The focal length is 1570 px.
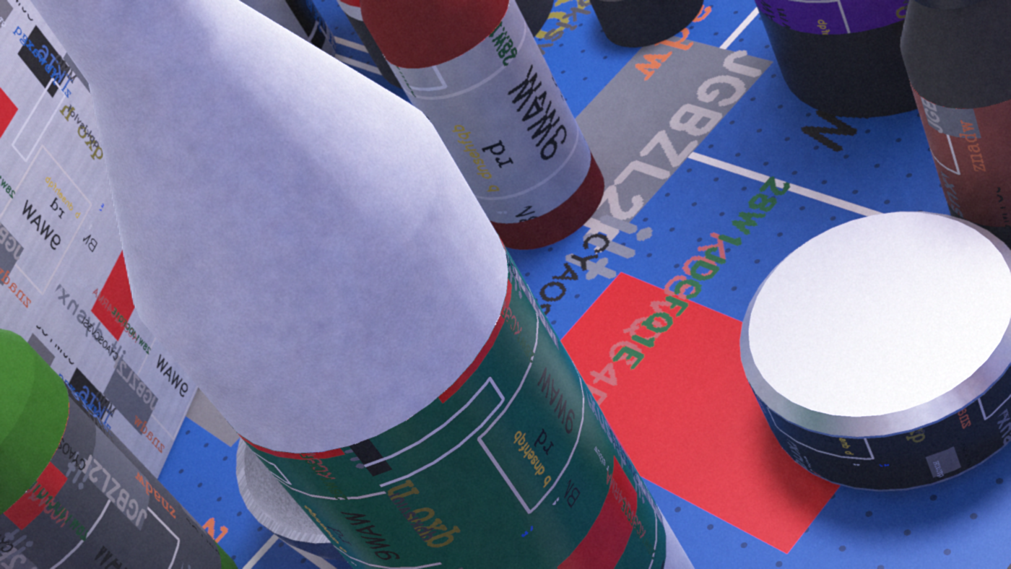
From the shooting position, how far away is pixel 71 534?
0.46m

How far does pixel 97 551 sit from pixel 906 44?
282mm

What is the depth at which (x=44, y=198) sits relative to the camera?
1.796ft

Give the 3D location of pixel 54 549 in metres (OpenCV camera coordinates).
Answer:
(-0.132, 0.078, 0.461)

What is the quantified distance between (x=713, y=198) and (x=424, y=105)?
0.362 feet

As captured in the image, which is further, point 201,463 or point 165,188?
point 201,463

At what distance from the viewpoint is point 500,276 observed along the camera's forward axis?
35.1cm

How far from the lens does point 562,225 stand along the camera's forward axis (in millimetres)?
583

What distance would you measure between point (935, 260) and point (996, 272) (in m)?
0.02

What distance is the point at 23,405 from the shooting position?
1.463 feet

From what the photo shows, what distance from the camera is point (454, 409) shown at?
0.34m

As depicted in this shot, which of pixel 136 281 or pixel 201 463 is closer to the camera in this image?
pixel 136 281

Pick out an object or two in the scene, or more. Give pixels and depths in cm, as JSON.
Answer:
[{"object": "can", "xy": [886, 350], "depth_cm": 44.7}]

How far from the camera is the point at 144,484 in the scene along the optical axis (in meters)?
0.49

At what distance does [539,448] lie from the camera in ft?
1.20

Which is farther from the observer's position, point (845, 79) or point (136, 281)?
point (845, 79)

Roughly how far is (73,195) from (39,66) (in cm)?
4.6

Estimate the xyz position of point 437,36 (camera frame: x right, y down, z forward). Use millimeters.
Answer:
(-22, -82, 520)
